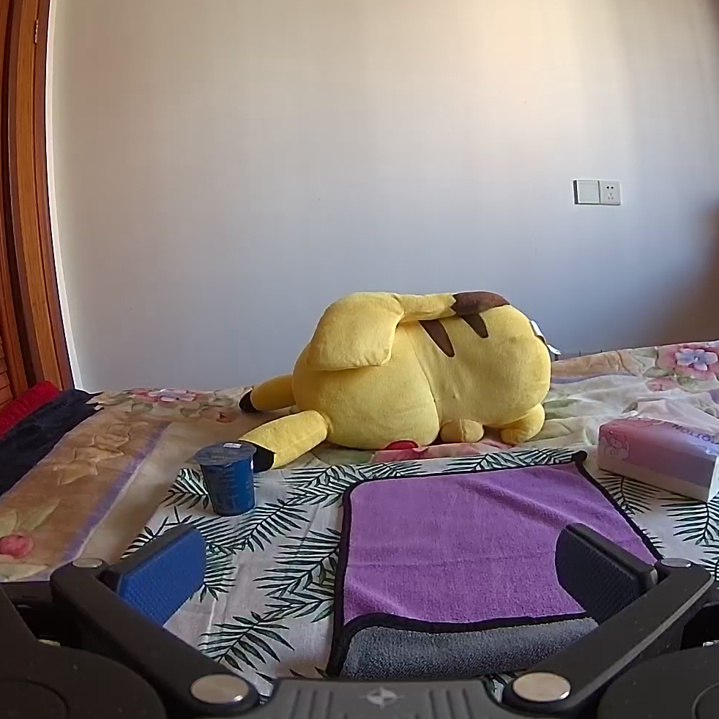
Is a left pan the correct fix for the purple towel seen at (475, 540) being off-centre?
no
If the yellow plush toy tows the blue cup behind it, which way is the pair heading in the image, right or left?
right
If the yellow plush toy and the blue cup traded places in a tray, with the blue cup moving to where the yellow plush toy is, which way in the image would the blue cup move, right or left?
right
